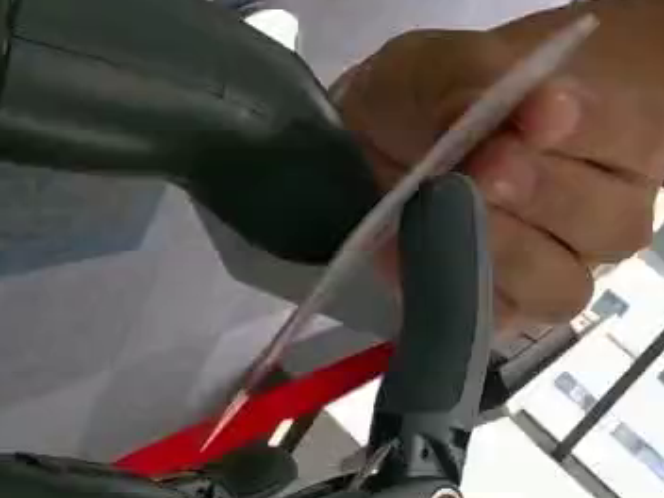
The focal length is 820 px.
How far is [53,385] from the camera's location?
233.0 cm

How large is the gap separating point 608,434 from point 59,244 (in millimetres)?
2439

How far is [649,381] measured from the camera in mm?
3245

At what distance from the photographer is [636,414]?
3287 mm

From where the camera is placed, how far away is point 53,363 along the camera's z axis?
2251mm

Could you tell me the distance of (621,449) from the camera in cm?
333.0

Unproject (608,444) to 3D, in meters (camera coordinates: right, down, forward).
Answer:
(1.185, 0.837, 3.367)

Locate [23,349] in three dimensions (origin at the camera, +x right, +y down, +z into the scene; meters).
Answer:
(-0.777, 0.259, 2.105)

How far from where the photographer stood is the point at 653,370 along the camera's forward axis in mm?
3236

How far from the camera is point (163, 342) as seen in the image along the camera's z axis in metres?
2.656

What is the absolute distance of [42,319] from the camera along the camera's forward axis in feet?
6.824

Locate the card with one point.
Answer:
[468,134]

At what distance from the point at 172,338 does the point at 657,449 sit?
79.41 inches

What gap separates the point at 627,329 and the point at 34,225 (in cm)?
239.8
